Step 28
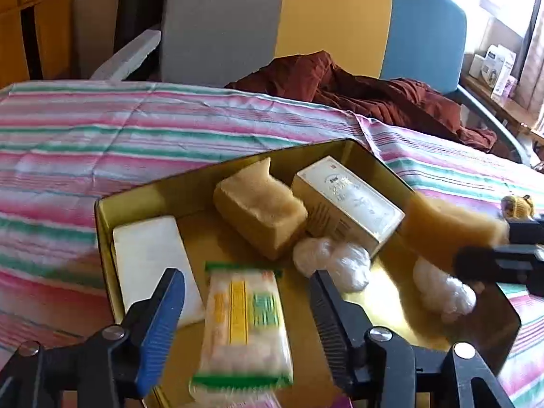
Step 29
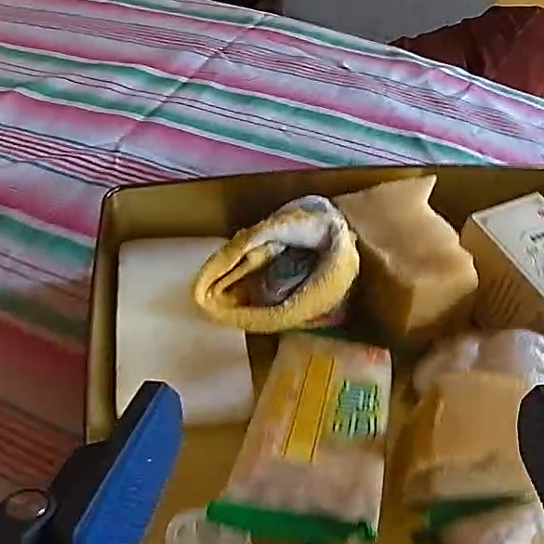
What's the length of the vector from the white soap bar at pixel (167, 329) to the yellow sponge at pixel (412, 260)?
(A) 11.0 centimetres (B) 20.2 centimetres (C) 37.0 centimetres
(A) 11.0 centimetres
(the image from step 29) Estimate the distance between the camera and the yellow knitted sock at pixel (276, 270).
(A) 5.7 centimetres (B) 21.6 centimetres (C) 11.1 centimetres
(B) 21.6 centimetres
